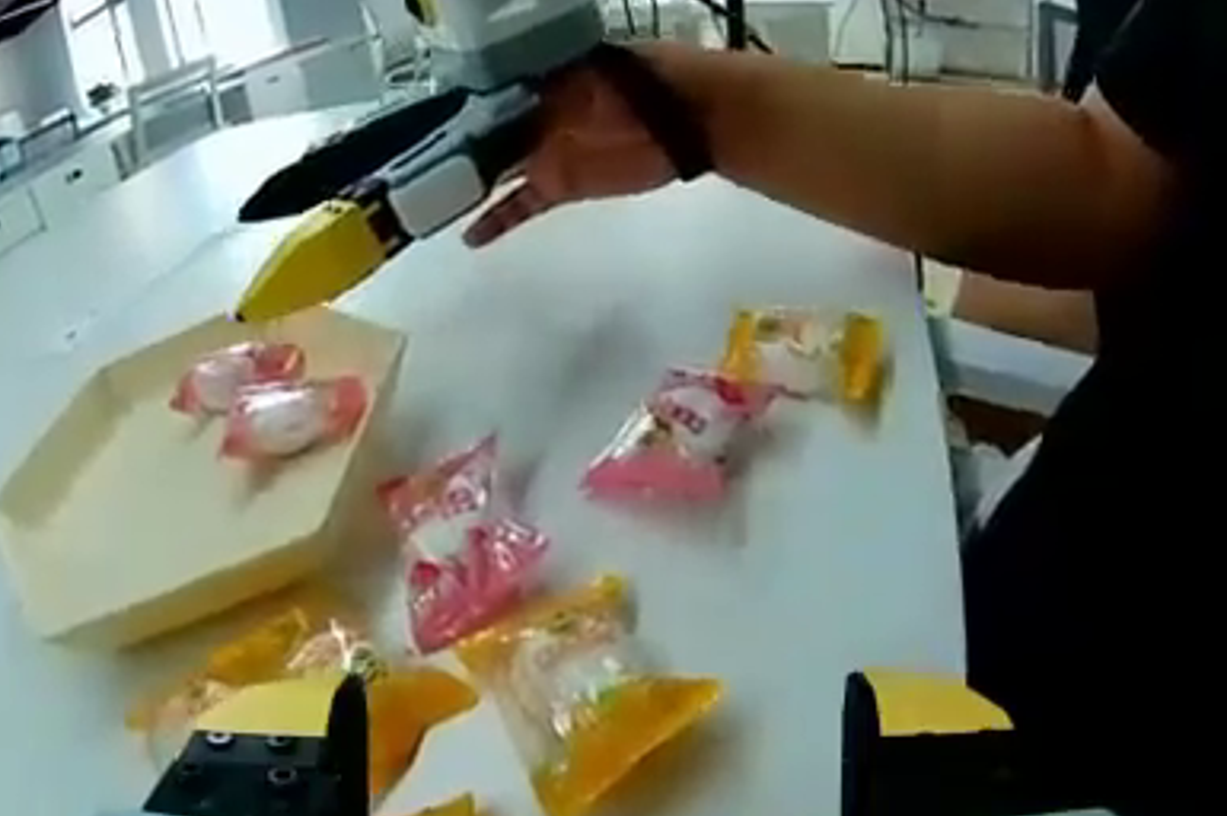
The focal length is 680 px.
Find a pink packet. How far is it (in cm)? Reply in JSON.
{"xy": [680, 444], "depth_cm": 21.7}
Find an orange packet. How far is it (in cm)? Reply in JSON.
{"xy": [820, 355], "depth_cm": 24.9}
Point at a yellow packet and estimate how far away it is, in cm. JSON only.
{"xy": [588, 709], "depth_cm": 14.1}
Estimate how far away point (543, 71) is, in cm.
25.2
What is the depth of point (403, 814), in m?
0.137
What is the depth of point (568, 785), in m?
0.128
